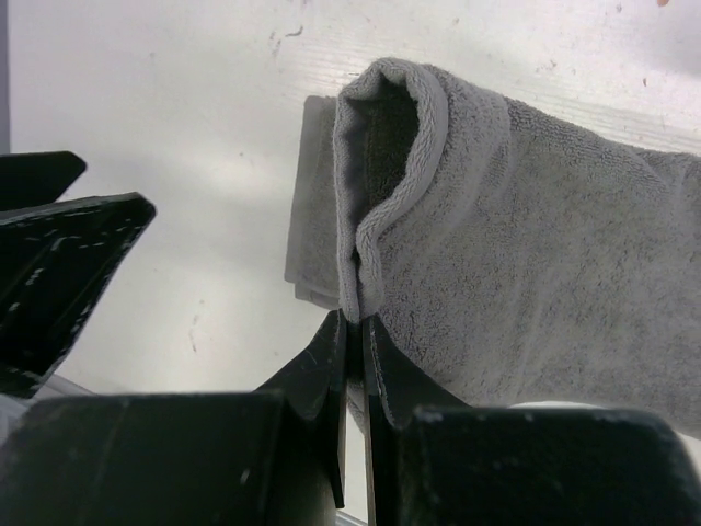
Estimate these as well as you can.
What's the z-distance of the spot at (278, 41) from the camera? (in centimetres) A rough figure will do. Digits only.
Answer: 35
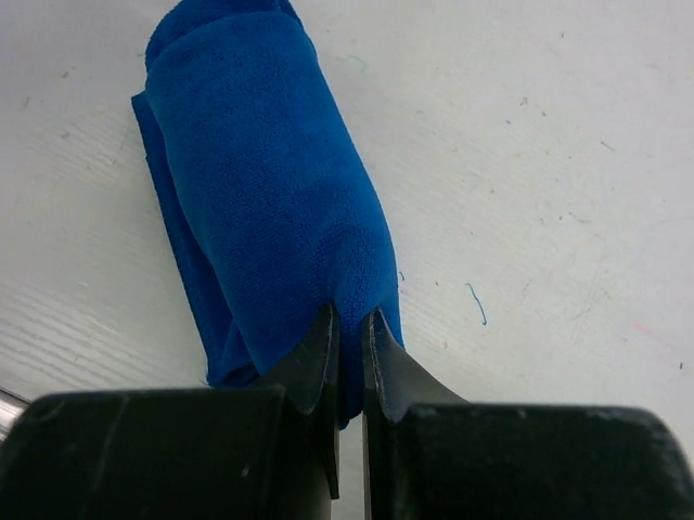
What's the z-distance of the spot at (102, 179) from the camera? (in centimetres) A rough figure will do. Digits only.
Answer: 20
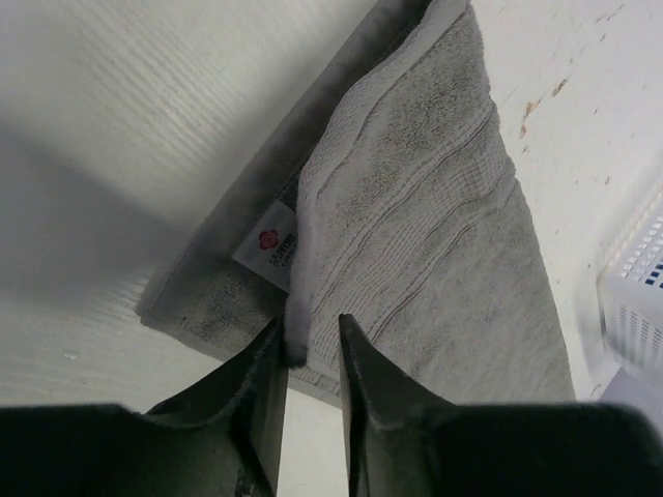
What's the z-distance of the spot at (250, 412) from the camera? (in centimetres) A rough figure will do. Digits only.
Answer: 8
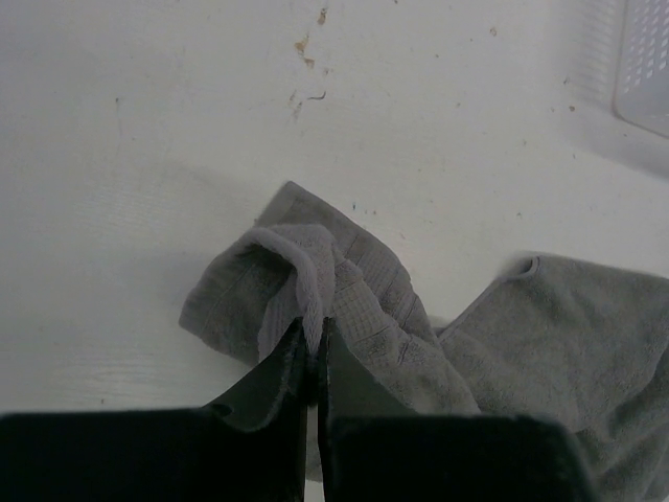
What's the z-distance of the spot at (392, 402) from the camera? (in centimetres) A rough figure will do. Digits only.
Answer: 8
